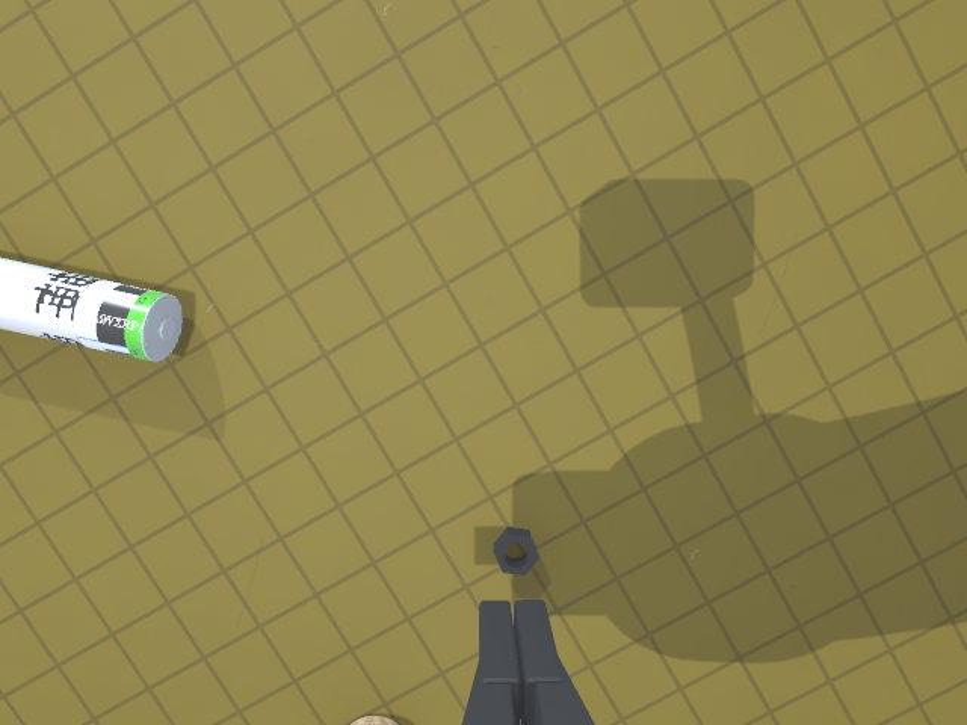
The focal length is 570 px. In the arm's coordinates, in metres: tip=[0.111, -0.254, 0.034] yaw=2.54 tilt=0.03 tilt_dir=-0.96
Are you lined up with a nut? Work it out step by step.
Nut: at (520, 562)
Going straight down, the gripper lands at: (507, 564)
Gap right in the picture: about 0.004 m
Gap up in the picture: about -0.001 m
Picture right, in the arm's axes = (cos(yaw), sin(yaw)) = (cos(2.54), sin(2.54)) = (-0.824, 0.566)
Picture up, in the arm's axes = (-sin(yaw), cos(yaw)) = (-0.566, -0.824)
Move = gap right * picture right + gap up * picture up = 0.004 * (-0.824, 0.566) + (-0.001) * (-0.566, -0.824) = (-0.003, 0.003) m
Target = tip + move = (0.111, -0.254) + (-0.003, 0.003) = (0.108, -0.251) m
Distance to move = sqrt((-0.003)^2 + 0.003^2) = 0.004 m
Lined up (within 0.02 m)? 0.004 < 0.02, so yes
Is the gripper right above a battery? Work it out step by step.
Battery: at (88, 311)
Going straight down, the gripper lands at: (507, 564)
Gap right in the picture: about -0.121 m
Gap up in the picture: about 0.081 m
Picture right, in the arm's axes = (cos(yaw), sin(yaw)) = (cos(2.54), sin(2.54)) = (-0.824, 0.566)
Picture up, in the arm's axes = (-sin(yaw), cos(yaw)) = (-0.566, -0.824)
Move = gap right * picture right + gap up * picture up = -0.121 * (-0.824, 0.566) + 0.081 * (-0.566, -0.824) = (0.054, -0.135) m
Target = tip + move = (0.111, -0.254) + (0.054, -0.135) = (0.165, -0.389) m
Distance to move = sqrt(0.054^2 + (-0.135)^2) = 0.145 m
Lined up (within 0.02 m)? 0.145 >= 0.02, so no
